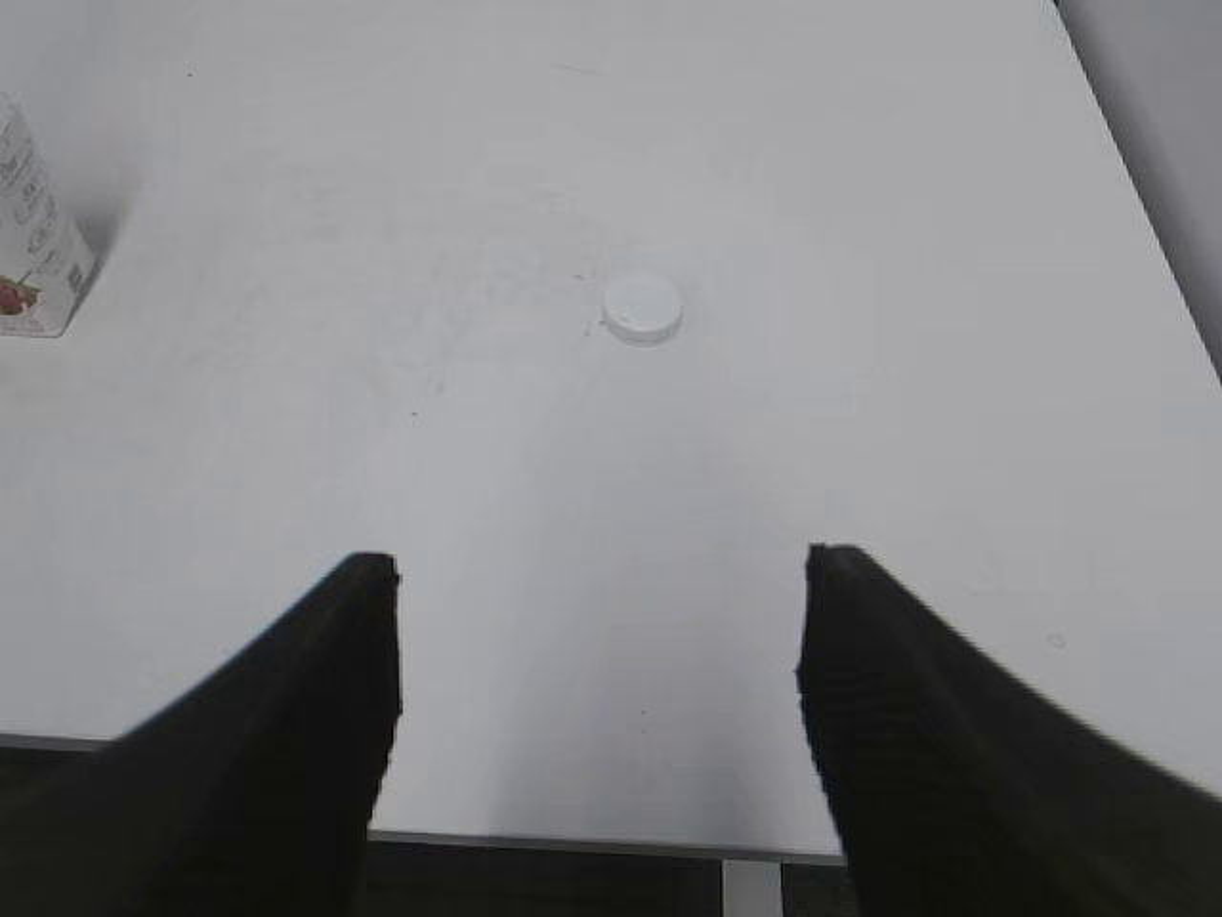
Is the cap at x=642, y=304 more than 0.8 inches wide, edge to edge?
Yes
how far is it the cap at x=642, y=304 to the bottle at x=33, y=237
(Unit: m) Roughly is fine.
~0.27 meters
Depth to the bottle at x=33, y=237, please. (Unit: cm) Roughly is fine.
41 centimeters from the camera.
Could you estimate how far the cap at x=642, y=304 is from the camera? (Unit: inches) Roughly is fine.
I'd say 18 inches.
